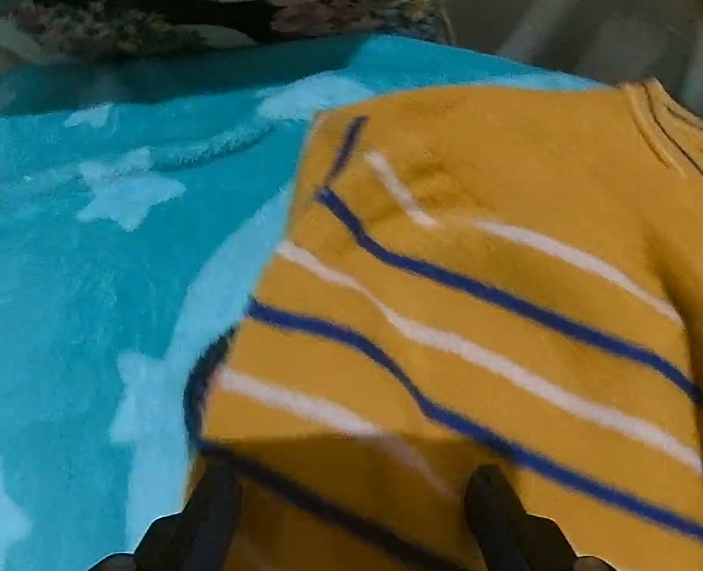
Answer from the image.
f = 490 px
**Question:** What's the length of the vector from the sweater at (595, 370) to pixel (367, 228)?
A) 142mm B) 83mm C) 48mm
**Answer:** B

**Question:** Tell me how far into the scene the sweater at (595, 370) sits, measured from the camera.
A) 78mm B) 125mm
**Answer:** B

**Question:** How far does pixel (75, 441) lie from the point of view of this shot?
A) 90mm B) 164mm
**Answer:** B

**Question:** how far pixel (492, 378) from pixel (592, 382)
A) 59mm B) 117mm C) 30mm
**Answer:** C

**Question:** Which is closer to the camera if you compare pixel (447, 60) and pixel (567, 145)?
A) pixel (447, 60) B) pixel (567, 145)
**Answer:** B

